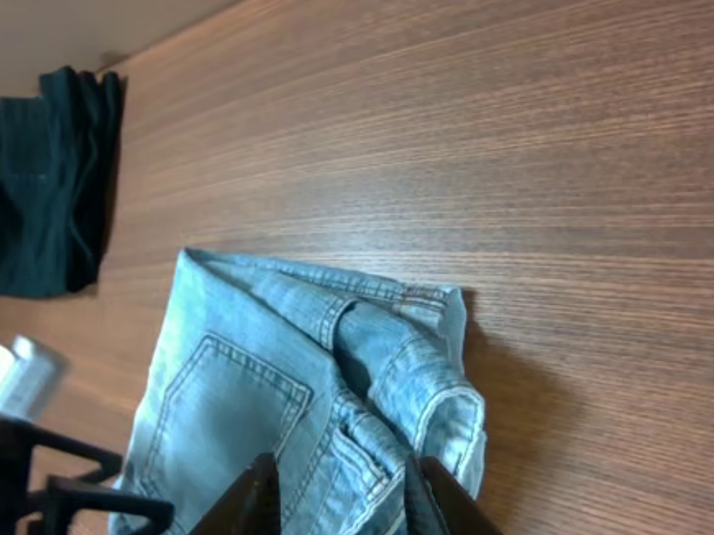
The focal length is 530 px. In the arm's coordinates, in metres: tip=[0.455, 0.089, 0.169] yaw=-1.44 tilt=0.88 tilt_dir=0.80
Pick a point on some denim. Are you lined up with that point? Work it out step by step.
Denim: pixel (306, 373)
Going straight down, the gripper lands at: (599, 433)
Offset right in the picture ≈ -0.139 m
Offset up in the picture ≈ 0.028 m
Picture right, in the arm's axes = (cos(yaw), sin(yaw)) = (cos(-1.44), sin(-1.44)) = (0.130, -0.991)
Picture up, in the arm's axes = (-sin(yaw), cos(yaw)) = (0.991, 0.130)
Move = offset right × picture right + offset up × picture up = -0.139 × (0.130, -0.991) + 0.028 × (0.991, 0.130) = (0.010, 0.141) m
Goal = tip + move = (0.455, 0.089) + (0.010, 0.141) = (0.465, 0.230) m
Distance to move = √(0.010² + 0.141²) = 0.141 m
Lined up (within 0.02 m)? 0.141 ≥ 0.02, so no
